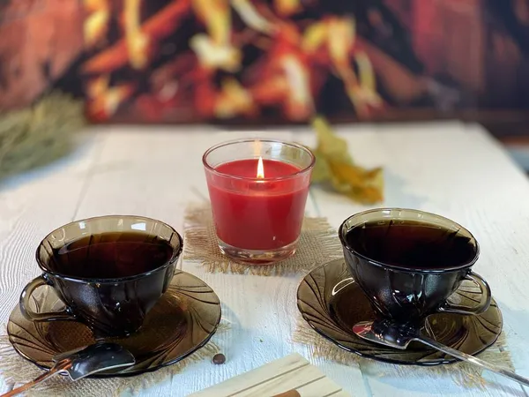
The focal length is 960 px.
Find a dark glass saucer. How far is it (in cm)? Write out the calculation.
Location: (146, 344)
Endpoints: (11, 339), (219, 318)
Size in pixels = sqrt((219 - 11)^2 + (339 - 318)^2) = 209 px
True size: about 13.6 cm
Depth = focal length * true size / size in pixels = 960 * 13.6 / 209 = 62.5 cm
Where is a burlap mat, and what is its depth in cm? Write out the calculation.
Location: (392, 370)
Endpoints: (292, 340), (512, 370)
Size in pixels = sqrt((512 - 292)^2 + (370 - 340)^2) = 222 px
True size: about 14.3 cm
Depth = focal length * true size / size in pixels = 960 * 14.3 / 222 = 61.8 cm
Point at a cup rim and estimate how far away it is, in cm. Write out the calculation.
Location: (115, 279)
Endpoints: (37, 261), (182, 247)
Size in pixels = sqrt((182 - 37)^2 + (261 - 247)^2) = 146 px
True size: about 9.5 cm
Depth = focal length * true size / size in pixels = 960 * 9.5 / 146 = 62.5 cm
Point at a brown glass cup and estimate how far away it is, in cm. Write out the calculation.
Location: (104, 293)
Endpoints: (19, 305), (180, 252)
Size in pixels = sqrt((180 - 19)^2 + (305 - 252)^2) = 169 px
True size: about 10.7 cm
Depth = focal length * true size / size in pixels = 960 * 10.7 / 169 = 60.8 cm
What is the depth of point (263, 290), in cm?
70.2
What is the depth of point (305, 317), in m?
0.640
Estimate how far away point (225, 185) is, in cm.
72.5
